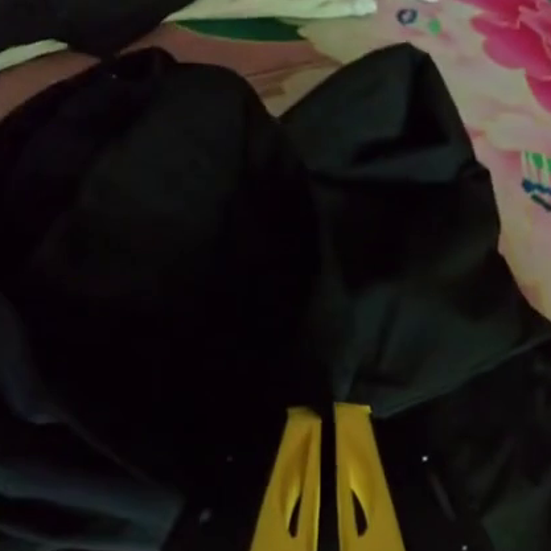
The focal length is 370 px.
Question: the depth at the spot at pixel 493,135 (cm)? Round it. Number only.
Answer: 38

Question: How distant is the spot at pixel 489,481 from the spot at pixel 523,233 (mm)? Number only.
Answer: 250

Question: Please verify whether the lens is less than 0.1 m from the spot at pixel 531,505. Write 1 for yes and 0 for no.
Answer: 0

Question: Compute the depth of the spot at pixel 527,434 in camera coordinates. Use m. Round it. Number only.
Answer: 0.22

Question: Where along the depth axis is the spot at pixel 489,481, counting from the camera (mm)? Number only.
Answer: 207

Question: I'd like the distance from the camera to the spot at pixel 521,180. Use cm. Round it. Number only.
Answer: 36

